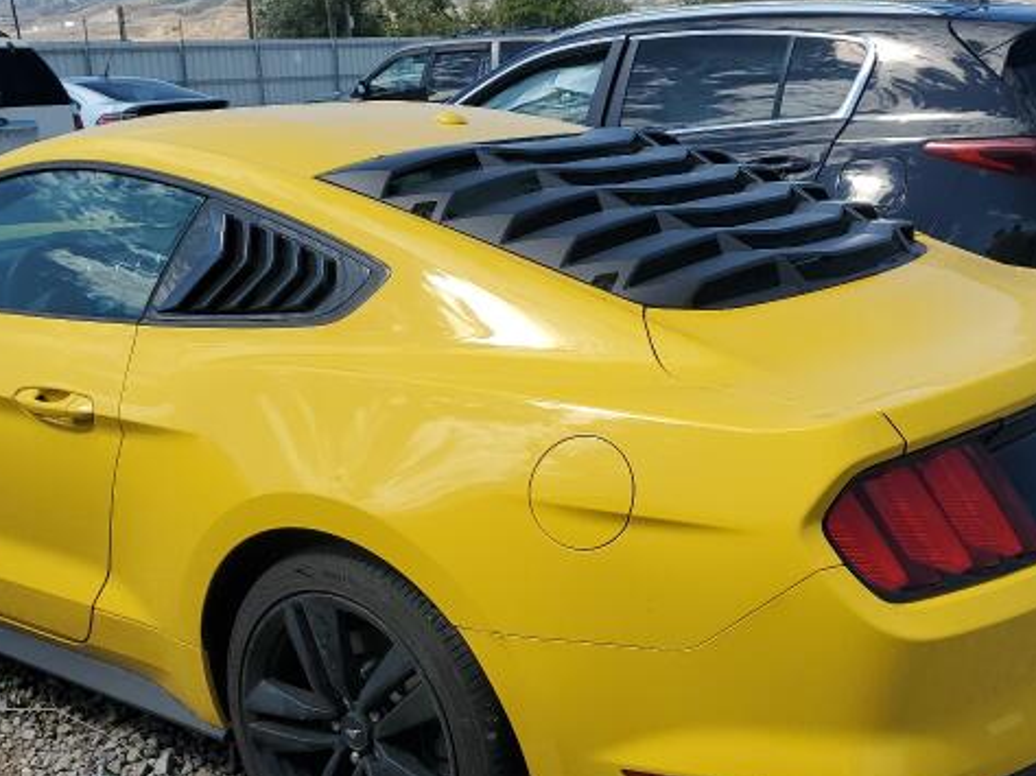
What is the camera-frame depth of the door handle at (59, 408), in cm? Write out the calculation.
Opposite edges: (13, 398), (95, 417)
Real size parallel to the image plane ~ 17.5 cm
Size in pixels = sqrt((95 - 13)**2 + (417 - 398)**2) = 84 px
Focal length ~ 1310 px
Distance from the camera = focal length * real size / size in pixels = 1310 * 17.5 / 84 = 272.9 cm
